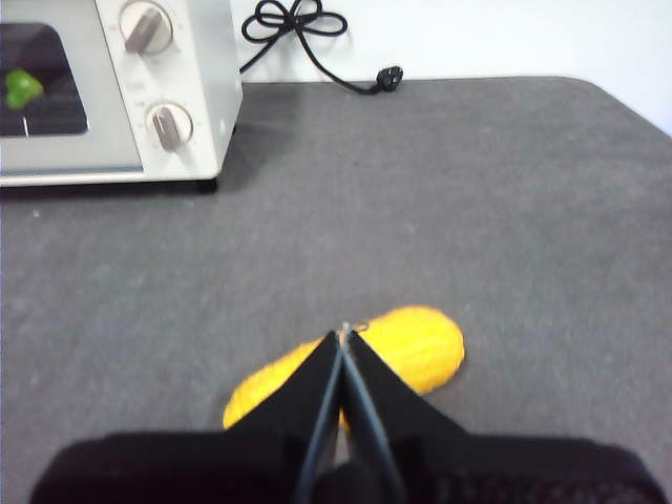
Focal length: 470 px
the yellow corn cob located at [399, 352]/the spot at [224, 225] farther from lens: the spot at [224, 225]
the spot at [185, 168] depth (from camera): 41.0 cm
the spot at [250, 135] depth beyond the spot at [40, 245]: 17.4 cm
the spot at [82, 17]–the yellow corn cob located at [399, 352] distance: 31.8 cm
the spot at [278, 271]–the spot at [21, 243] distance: 21.4 cm
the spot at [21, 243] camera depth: 38.4 cm
